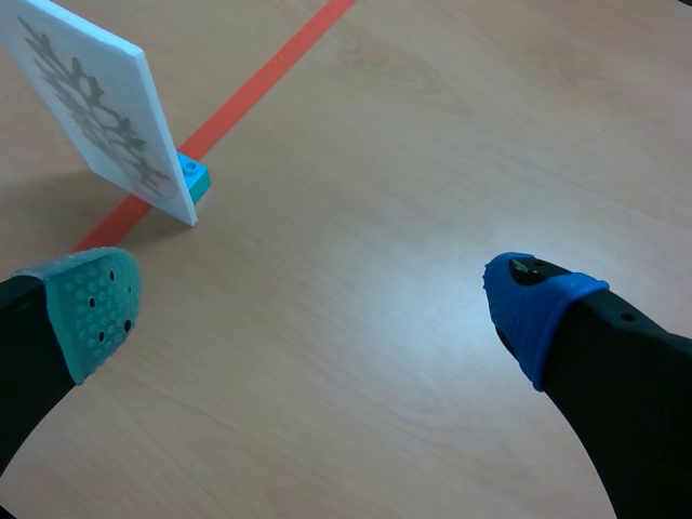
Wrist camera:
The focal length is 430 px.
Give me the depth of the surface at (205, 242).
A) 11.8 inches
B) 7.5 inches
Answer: A
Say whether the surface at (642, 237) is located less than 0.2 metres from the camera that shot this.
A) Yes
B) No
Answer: B
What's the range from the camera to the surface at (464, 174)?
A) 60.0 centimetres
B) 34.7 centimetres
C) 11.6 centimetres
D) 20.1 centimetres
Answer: B
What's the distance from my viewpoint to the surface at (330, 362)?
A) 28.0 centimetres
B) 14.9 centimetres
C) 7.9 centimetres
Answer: A
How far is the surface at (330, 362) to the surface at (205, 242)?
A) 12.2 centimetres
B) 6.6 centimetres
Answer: A
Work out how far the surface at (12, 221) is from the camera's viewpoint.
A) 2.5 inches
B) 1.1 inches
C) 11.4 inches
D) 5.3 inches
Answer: C
